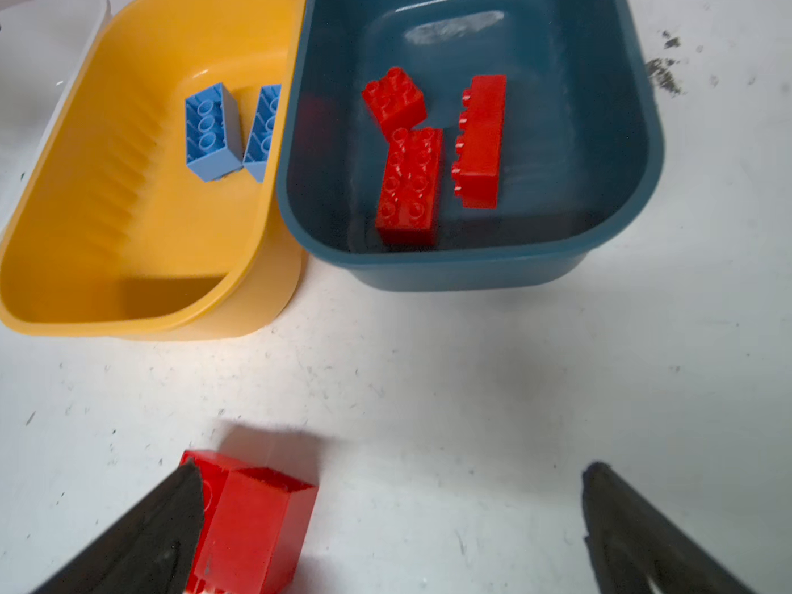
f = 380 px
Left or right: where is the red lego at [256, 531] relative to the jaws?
Left
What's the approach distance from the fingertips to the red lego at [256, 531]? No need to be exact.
0.03m
